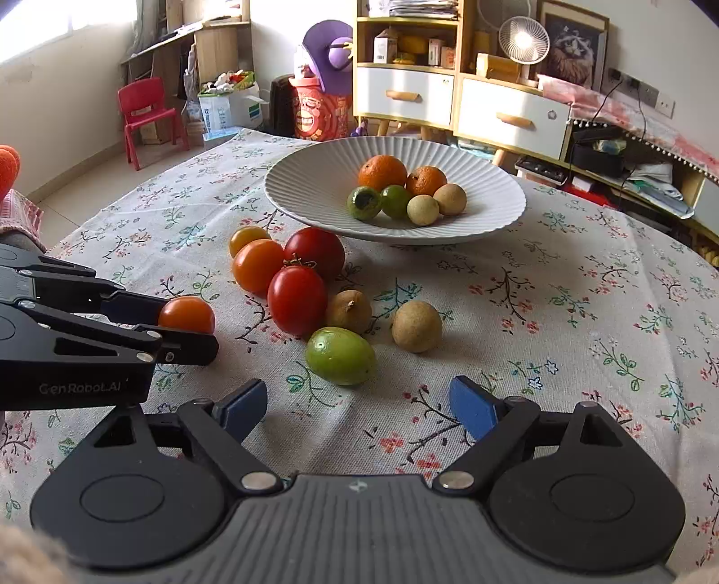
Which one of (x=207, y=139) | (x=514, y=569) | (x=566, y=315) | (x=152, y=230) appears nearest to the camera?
(x=514, y=569)

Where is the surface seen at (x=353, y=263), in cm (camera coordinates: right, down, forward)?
(-0.2, -2.9, 23.1)

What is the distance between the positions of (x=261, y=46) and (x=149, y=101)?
0.746 meters

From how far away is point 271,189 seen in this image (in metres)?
0.232

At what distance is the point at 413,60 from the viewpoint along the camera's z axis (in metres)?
0.984

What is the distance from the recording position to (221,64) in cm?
134.0

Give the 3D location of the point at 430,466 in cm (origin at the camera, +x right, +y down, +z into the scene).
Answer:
(3.2, 6.9, 13.0)

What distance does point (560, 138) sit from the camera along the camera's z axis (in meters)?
0.819

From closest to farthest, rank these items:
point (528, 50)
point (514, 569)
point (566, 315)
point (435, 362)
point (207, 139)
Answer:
point (514, 569), point (435, 362), point (566, 315), point (528, 50), point (207, 139)

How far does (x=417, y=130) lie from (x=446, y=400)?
1.198 metres

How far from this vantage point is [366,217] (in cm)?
24.8

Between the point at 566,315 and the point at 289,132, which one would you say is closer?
the point at 566,315

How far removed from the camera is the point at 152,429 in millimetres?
74

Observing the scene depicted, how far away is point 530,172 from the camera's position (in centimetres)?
93.9

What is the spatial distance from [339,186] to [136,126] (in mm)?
1730

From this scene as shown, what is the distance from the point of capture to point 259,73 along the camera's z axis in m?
1.445

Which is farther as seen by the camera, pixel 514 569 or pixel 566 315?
pixel 566 315

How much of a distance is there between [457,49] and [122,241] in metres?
1.081

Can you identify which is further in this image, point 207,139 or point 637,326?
point 207,139

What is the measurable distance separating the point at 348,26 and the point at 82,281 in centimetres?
142.7

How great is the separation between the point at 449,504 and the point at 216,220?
295 millimetres

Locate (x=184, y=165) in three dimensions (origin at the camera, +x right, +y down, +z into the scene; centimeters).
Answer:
(-25.3, -20.6, 41.3)

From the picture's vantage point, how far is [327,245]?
0.667 ft
